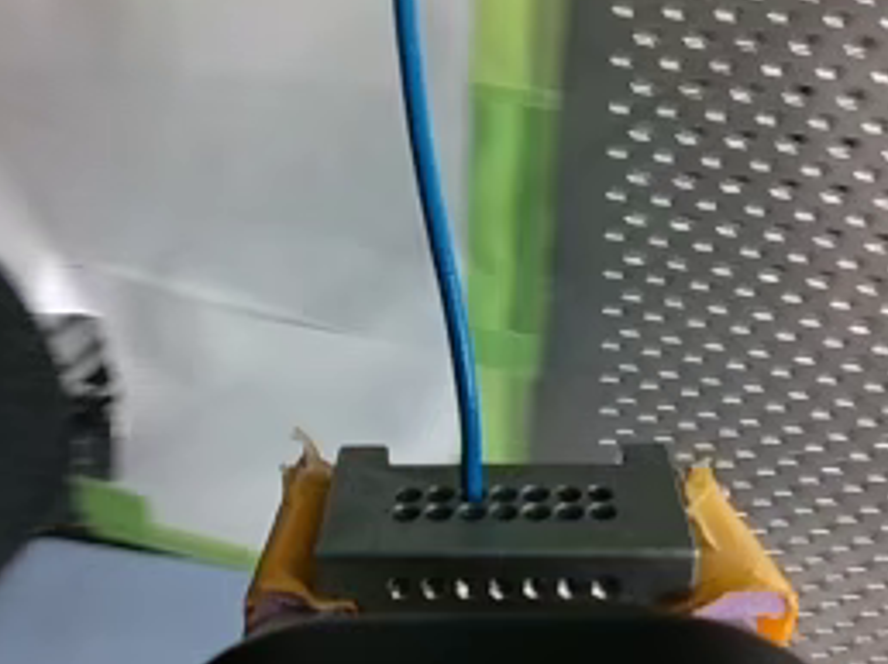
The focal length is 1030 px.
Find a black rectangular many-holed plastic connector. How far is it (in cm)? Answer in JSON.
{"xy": [576, 541], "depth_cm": 11.2}
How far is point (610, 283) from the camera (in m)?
0.481
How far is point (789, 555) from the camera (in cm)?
53.3
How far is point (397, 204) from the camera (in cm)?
50.7
